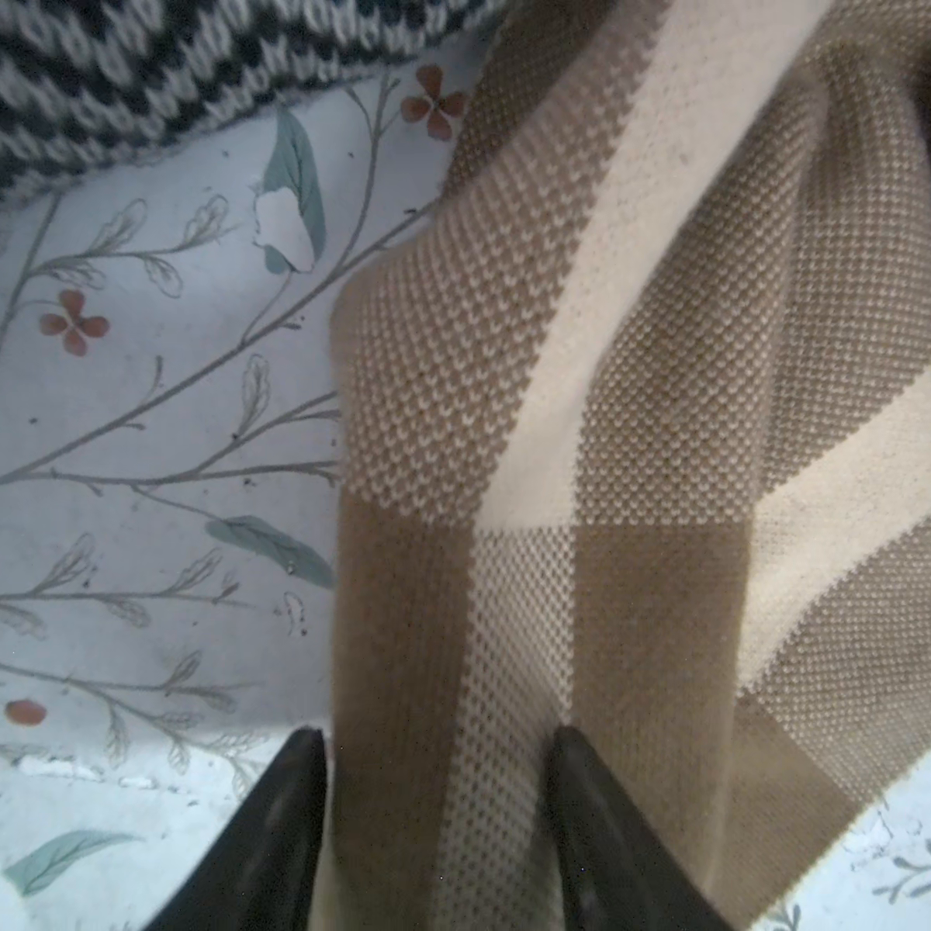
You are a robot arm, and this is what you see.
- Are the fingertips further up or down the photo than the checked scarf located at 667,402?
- down
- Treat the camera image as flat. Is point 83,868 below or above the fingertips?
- below
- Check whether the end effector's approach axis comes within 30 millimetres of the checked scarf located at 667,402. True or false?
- false
